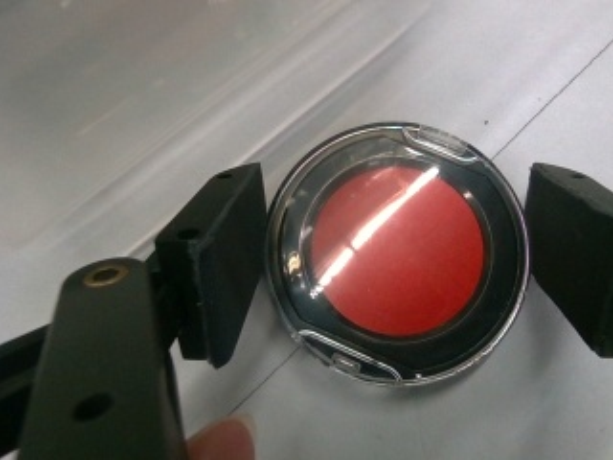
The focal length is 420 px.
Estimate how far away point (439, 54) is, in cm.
12.1
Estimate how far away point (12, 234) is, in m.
0.105
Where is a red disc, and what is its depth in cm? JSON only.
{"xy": [397, 238], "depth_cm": 9.7}
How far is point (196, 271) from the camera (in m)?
0.070
